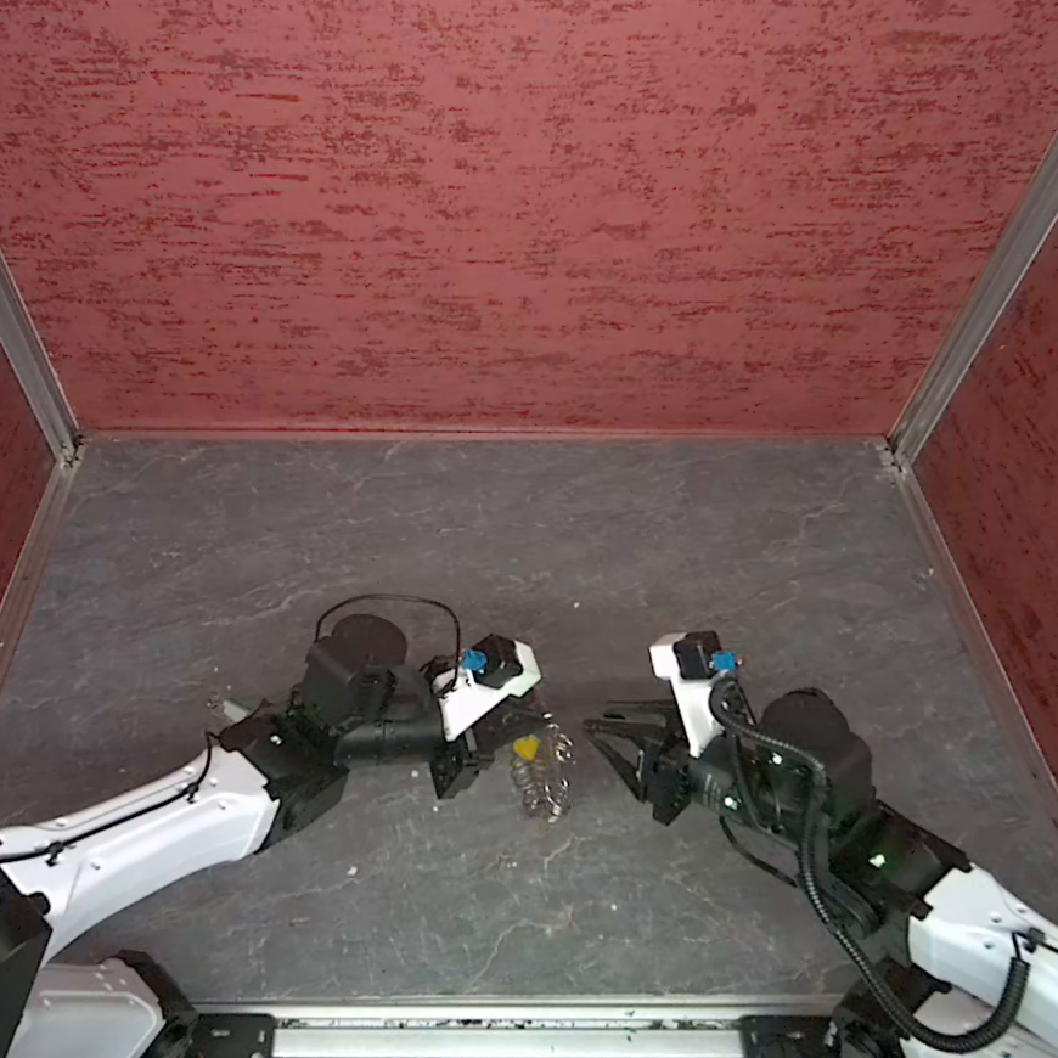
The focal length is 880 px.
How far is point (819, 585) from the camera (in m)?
1.084
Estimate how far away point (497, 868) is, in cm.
86.3
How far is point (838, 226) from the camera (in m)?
1.022
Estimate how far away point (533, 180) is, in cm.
96.8
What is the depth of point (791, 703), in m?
0.630
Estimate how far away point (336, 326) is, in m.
1.123
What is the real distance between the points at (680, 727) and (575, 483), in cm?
54.9
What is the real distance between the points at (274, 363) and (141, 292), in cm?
18.5
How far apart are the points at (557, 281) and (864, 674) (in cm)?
58.2
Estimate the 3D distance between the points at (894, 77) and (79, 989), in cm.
106.8
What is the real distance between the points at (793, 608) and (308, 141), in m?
0.774
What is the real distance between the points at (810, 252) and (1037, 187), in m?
0.235
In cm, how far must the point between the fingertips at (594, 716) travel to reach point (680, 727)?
10.3
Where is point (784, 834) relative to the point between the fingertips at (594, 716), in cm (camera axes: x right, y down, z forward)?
11.9, 5.8, -12.8
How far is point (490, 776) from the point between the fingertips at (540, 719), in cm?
18.6
